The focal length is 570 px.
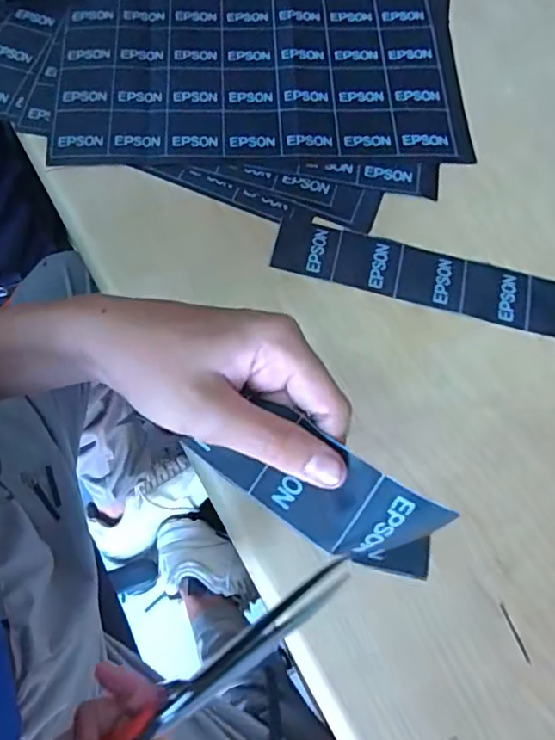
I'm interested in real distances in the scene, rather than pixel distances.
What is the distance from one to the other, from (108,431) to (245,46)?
54.8 cm

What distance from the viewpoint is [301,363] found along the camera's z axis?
23.7 centimetres

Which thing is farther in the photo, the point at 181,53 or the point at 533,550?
the point at 181,53

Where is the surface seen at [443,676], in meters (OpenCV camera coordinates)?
(0.077, 0.148, 0.306)

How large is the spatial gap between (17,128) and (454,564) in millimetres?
391

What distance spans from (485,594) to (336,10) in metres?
0.416

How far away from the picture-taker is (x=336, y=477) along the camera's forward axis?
0.236 metres

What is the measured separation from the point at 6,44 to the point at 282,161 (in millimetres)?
238

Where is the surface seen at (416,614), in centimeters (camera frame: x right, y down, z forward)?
(6.7, 12.2, 31.3)

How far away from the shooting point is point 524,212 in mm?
397

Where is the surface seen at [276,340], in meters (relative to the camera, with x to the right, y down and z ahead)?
(-0.002, -0.013, 0.232)

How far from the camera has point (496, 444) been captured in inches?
13.46

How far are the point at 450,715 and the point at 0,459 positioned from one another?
0.423 meters

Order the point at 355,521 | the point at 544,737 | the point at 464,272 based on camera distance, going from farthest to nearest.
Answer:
the point at 464,272
the point at 544,737
the point at 355,521

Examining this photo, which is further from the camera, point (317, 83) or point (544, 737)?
point (317, 83)

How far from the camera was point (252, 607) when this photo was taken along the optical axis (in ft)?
3.032

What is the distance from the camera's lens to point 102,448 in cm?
82.0

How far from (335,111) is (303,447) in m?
0.279

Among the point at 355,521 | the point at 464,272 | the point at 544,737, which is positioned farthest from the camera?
the point at 464,272

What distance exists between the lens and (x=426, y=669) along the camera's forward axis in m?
0.306

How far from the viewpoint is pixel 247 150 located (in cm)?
38.9

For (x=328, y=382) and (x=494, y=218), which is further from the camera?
(x=494, y=218)

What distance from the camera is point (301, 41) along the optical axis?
42.5 cm
